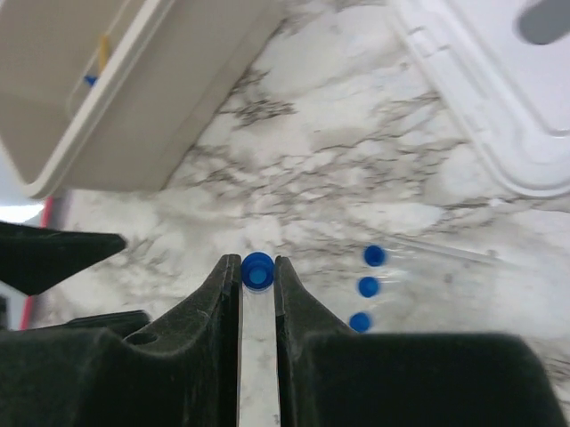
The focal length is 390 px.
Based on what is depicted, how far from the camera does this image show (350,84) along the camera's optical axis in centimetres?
34.7

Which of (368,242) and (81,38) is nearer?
(368,242)

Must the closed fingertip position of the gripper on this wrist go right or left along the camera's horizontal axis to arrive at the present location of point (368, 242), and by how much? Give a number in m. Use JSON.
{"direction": "right", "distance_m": 0.079}

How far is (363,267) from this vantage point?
1.060 feet

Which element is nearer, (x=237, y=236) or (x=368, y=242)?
(x=368, y=242)

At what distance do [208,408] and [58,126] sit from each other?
1.483 feet

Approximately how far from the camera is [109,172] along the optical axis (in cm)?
35.1

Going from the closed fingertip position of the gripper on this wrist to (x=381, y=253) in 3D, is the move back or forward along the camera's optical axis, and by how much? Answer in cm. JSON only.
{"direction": "forward", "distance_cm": 8.4}

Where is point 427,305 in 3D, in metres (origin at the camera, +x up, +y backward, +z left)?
(-0.070, -0.297, -0.109)

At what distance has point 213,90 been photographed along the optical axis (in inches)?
14.91

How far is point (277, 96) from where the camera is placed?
381mm

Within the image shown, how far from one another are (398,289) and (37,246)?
0.257 metres

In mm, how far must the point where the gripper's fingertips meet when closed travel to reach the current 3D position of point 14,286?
191

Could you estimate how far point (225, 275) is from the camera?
119mm

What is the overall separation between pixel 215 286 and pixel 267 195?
26.8 centimetres

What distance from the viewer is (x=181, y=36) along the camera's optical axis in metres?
0.301

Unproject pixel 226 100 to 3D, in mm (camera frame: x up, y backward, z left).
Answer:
(120, -409, 62)

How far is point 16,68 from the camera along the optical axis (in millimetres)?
410

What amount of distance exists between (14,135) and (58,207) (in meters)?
0.192

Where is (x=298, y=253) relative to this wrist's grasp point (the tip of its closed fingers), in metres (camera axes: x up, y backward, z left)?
(-0.017, -0.204, -0.022)

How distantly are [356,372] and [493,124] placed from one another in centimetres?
29.5

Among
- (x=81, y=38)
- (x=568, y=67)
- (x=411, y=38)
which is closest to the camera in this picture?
(x=568, y=67)

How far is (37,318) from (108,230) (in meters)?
0.184

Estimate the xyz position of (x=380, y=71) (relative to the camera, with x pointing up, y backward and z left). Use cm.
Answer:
(12.2, -33.5, -8.2)

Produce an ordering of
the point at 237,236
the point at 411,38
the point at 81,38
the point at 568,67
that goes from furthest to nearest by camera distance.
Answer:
1. the point at 81,38
2. the point at 237,236
3. the point at 411,38
4. the point at 568,67

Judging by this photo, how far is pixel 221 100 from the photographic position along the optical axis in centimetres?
40.3

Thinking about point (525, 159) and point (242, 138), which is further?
point (242, 138)
